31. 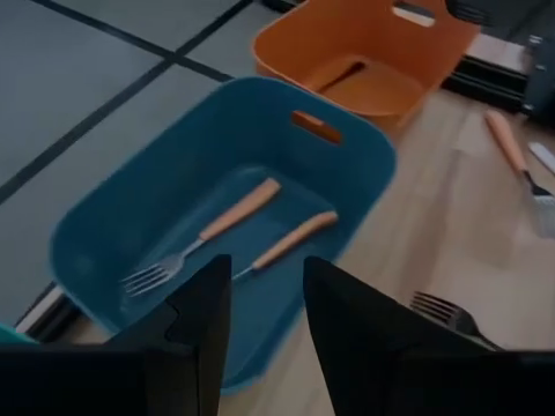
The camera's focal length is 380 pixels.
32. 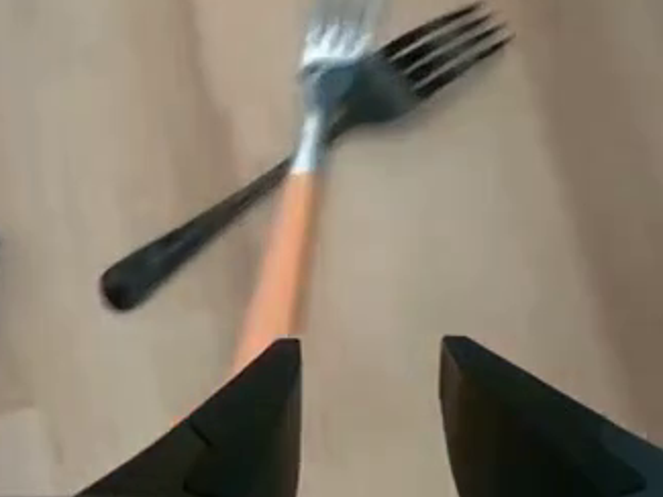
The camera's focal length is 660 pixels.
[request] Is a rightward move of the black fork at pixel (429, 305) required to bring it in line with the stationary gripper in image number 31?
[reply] no
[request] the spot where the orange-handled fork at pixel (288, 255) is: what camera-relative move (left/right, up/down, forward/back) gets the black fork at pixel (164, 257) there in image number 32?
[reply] 4.6 centimetres right, then 0.1 centimetres up, then 0.8 centimetres back
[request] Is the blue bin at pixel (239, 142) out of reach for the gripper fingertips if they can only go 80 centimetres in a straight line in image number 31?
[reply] no
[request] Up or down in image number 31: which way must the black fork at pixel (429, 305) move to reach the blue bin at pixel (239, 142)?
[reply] up
